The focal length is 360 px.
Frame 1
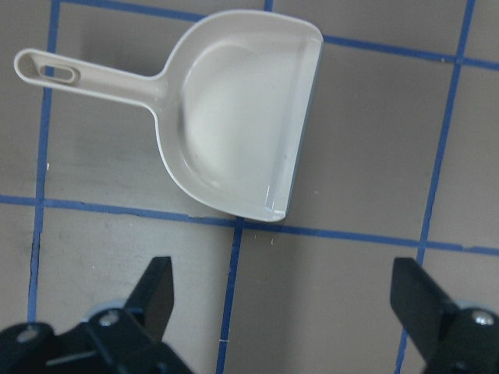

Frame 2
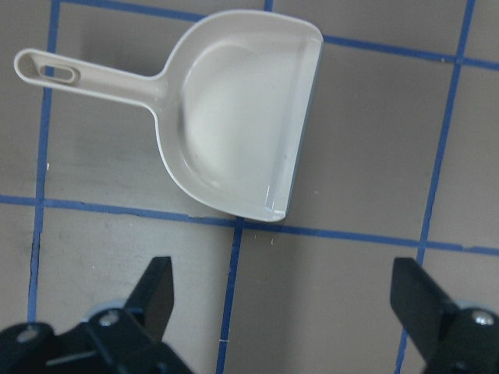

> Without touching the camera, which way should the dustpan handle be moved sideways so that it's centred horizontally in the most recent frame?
right
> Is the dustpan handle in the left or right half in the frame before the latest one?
left
